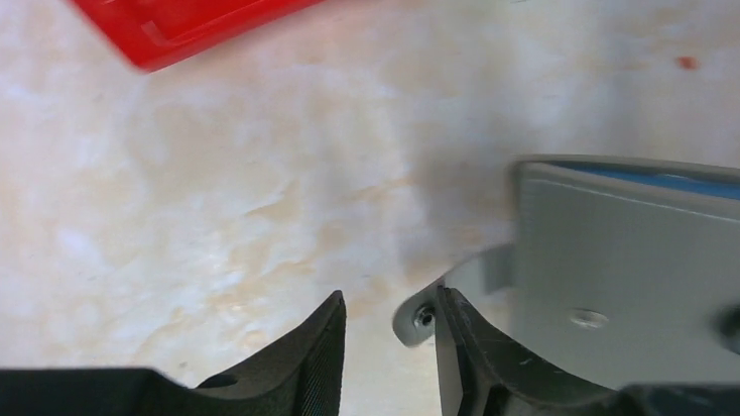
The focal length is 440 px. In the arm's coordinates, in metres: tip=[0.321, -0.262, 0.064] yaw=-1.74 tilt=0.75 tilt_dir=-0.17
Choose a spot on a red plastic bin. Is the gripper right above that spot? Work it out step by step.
Red plastic bin: pixel (161, 30)
Spot straight below the gripper: (397, 273)
Error right in the image ≈ -0.078 m
Error up in the image ≈ 0.090 m
Image right, in the arm's axes = (cos(yaw), sin(yaw)) = (cos(-1.74), sin(-1.74)) = (-0.168, -0.986)
Image up, in the arm's axes = (-sin(yaw), cos(yaw)) = (0.986, -0.168)
Move = error right * image right + error up * image up = -0.078 * (-0.168, -0.986) + 0.090 * (0.986, -0.168) = (0.102, 0.062) m
Goal = tip + move = (0.321, -0.262) + (0.102, 0.062) = (0.423, -0.200) m
Length of the move = sqrt(0.102^2 + 0.062^2) = 0.119 m
Lined up (within 0.02 m)? 0.119 >= 0.02, so no
